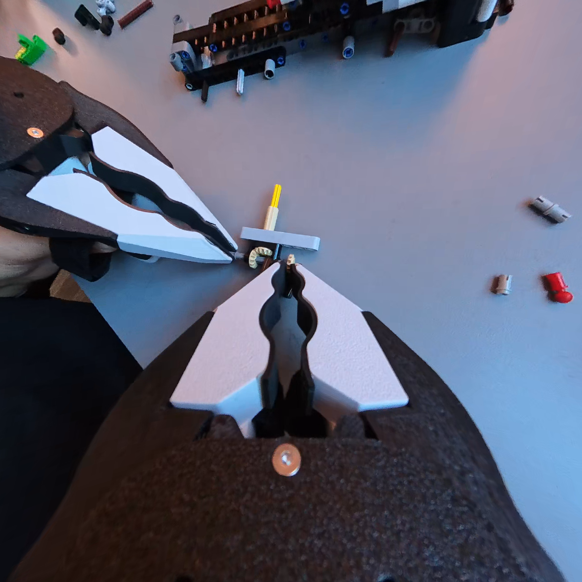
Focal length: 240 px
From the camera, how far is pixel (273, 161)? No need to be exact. 18 cm.
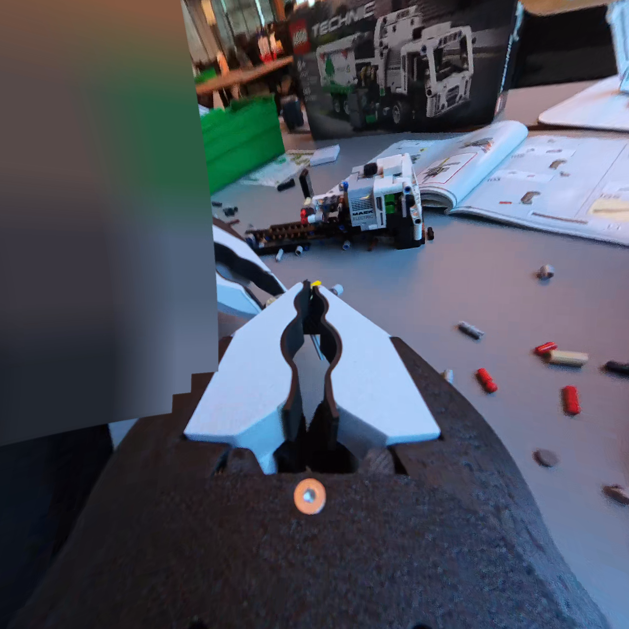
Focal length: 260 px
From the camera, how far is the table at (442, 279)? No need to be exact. 23 cm.
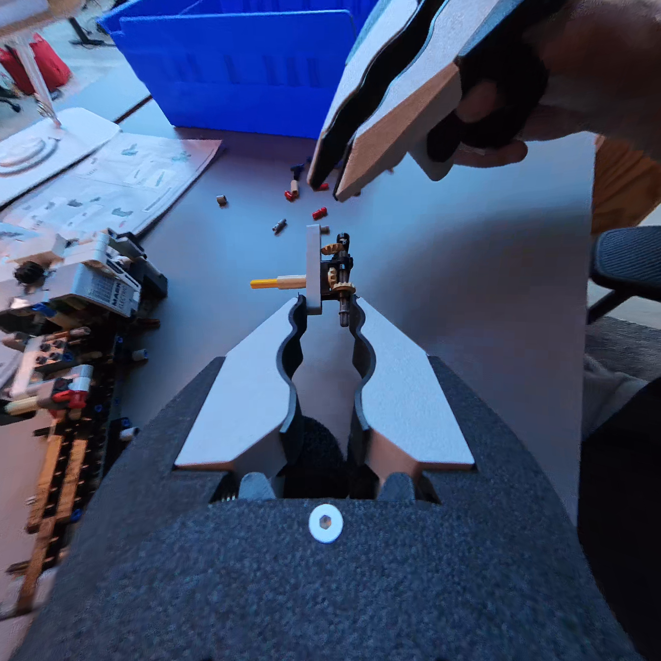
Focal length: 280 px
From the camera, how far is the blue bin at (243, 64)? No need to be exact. 27 cm.
